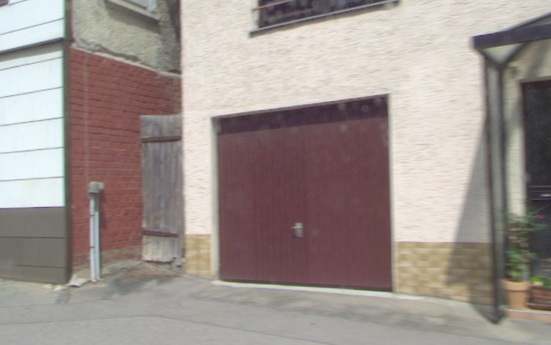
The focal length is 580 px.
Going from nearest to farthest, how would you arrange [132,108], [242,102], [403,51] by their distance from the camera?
[403,51]
[242,102]
[132,108]

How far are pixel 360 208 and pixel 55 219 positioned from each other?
374 centimetres

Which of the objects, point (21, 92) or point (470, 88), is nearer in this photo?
point (470, 88)

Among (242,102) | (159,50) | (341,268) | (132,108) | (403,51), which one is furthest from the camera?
(159,50)

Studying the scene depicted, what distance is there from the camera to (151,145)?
26.8 feet

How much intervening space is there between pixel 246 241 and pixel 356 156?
5.94 feet

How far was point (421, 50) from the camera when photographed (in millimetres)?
5994

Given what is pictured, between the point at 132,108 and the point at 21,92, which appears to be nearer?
the point at 21,92

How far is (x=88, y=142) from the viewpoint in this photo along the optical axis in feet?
24.4

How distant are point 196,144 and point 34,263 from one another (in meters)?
2.47

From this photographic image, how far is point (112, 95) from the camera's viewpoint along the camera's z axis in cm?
783

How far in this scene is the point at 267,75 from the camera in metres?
7.09

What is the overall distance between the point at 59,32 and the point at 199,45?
172cm

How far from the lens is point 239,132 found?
24.4 feet

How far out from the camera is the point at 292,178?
694 centimetres

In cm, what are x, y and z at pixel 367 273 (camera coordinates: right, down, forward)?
(102, 108, 639)

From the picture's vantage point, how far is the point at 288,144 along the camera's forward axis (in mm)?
7027

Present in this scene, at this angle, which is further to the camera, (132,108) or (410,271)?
(132,108)

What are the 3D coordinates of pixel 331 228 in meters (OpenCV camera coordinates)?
(0.65, 0.62, 6.65)

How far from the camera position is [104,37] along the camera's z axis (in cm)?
778

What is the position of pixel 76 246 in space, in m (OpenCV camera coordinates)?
(-2.46, 0.88, 7.23)

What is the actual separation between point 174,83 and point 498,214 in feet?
17.7

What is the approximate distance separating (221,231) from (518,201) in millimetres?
3709
